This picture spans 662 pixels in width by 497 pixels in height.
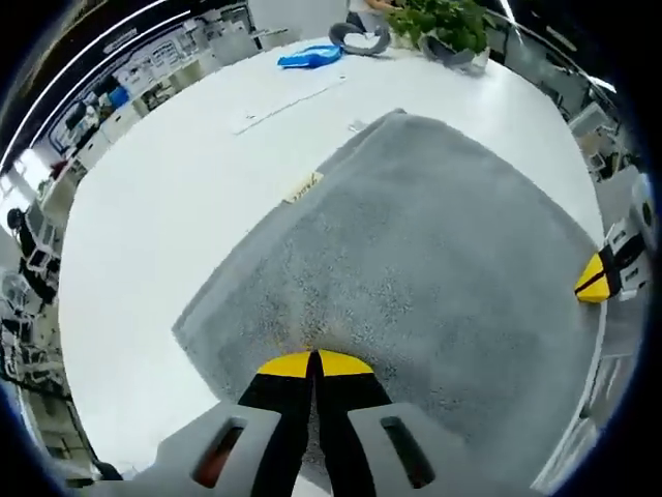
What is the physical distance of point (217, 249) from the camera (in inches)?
6.57

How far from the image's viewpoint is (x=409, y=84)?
29.5 centimetres

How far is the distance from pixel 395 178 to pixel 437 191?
0.122ft

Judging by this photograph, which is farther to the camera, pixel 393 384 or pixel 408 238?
pixel 408 238

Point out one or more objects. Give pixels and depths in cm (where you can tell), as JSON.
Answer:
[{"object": "white table", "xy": [176, 197], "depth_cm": 20.7}, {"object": "small tag", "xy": [303, 187], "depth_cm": 18.4}, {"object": "potted plant", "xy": [445, 21]}]

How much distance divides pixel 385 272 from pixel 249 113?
30.7 centimetres

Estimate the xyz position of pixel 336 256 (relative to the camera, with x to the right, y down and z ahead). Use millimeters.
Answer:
(9, 3, 145)

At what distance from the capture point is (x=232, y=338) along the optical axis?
4.84 inches

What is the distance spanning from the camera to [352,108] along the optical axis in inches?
9.83

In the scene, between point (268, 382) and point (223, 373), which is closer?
point (268, 382)

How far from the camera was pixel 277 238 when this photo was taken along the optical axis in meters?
0.156

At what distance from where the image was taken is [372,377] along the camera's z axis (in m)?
0.077

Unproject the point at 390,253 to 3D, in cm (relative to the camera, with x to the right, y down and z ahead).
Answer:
(4.6, 0.1, 14.4)

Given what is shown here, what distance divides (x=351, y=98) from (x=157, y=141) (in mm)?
375

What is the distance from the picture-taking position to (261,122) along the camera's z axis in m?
0.255

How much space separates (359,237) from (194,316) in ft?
0.429

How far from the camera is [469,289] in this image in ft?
0.405

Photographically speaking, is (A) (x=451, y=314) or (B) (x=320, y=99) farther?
(B) (x=320, y=99)
